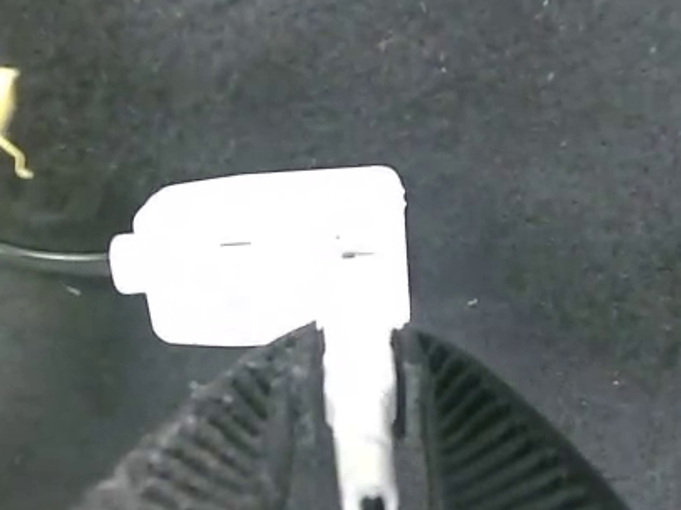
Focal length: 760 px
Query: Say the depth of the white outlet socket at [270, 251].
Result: 13.9 cm
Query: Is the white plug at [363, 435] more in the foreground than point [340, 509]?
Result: yes
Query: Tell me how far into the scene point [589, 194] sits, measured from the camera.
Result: 14.1 cm
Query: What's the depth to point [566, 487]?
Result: 9.1 cm
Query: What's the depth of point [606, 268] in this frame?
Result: 14.8 cm
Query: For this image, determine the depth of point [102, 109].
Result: 14.6 cm
